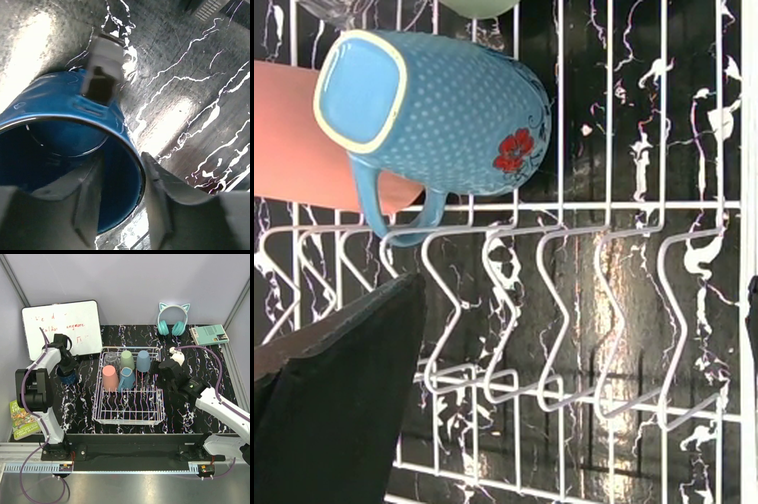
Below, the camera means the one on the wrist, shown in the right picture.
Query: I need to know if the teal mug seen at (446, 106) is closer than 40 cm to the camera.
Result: yes
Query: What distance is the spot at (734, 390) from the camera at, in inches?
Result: It's 11.9 in away.
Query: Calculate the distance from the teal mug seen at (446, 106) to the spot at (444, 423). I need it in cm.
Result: Looks like 23.5 cm.
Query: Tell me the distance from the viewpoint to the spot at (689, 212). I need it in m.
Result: Depth: 0.307 m.
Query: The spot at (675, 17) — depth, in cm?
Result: That's 30.3 cm.
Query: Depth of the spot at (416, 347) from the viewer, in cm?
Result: I'd say 15.0 cm.
